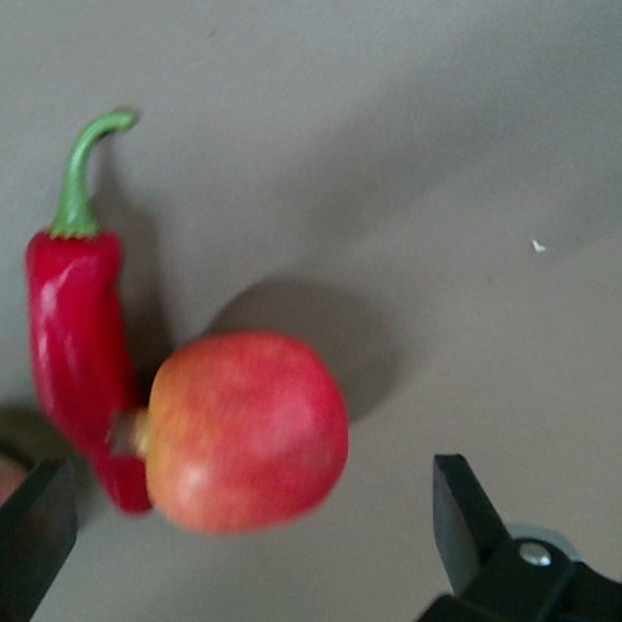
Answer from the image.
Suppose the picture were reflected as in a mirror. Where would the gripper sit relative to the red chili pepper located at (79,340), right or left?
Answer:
Left.
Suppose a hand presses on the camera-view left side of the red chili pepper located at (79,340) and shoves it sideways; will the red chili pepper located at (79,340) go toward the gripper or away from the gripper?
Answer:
Toward the gripper.
